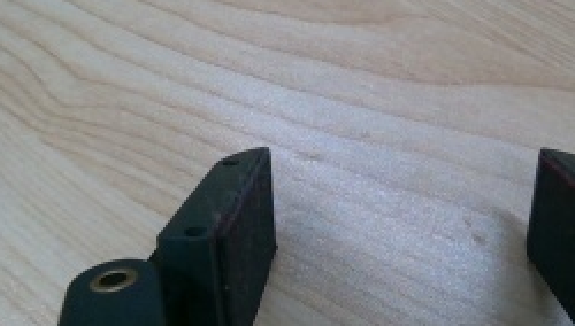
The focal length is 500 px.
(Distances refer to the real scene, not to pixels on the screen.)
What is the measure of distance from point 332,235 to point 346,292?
14 millimetres

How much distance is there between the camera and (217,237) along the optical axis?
0.069 m

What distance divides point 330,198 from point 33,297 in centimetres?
6.9

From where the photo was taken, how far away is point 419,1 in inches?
5.74

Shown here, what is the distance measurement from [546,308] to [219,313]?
0.234ft

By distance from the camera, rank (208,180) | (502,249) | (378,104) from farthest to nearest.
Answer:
(378,104) > (502,249) > (208,180)

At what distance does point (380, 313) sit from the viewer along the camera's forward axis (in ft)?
0.343

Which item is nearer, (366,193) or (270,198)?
(270,198)

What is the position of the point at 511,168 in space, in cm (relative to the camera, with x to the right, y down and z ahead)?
(5.5, 0.1, 11.6)

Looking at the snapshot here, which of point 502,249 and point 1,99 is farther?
point 1,99

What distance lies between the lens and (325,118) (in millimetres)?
130

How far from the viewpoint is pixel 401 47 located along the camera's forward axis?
0.138 m

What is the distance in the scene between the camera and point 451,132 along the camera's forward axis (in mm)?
123

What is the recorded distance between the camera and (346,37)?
142 millimetres

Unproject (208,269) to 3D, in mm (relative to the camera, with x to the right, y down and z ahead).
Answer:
(-10, 14, 68)

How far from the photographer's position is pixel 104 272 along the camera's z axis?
6.9cm

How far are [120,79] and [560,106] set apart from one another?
0.118 metres

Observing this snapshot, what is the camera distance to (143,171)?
130 mm

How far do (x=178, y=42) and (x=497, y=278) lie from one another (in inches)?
4.21

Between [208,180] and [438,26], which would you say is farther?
[438,26]

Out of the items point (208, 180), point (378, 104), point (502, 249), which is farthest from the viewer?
point (378, 104)

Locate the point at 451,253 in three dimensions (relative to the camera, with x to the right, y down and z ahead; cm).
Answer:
(3.7, 2.0, 10.8)

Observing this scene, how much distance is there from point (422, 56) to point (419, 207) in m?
0.046
